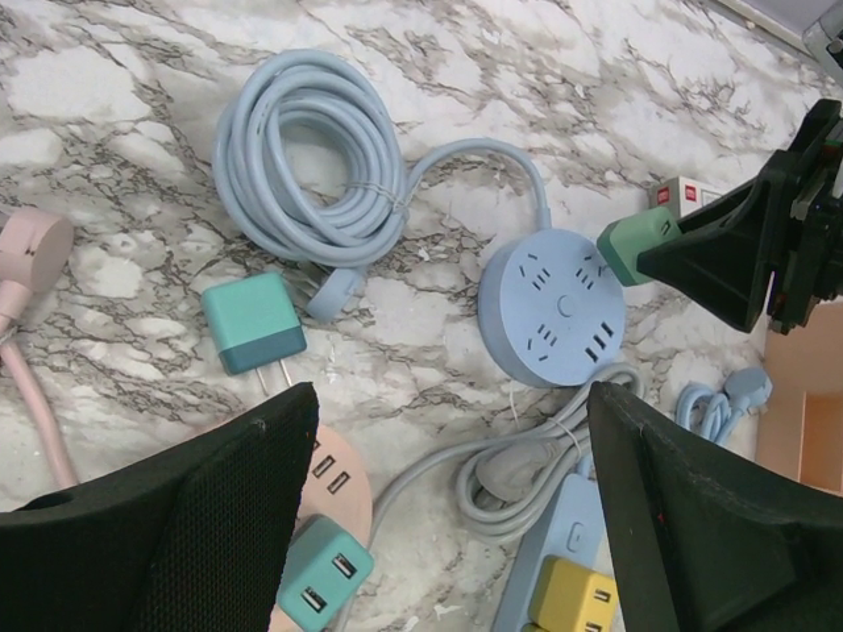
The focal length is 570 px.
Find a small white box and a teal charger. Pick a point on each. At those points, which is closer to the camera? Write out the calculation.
Small white box: pixel (682, 194), depth ≈ 45.7 cm
Teal charger: pixel (248, 306), depth ≈ 29.0 cm
Compare the depths: 29.0 < 45.7
Answer: teal charger
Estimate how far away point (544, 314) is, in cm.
38.0
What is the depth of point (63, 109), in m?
0.28
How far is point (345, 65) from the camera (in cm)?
30.9
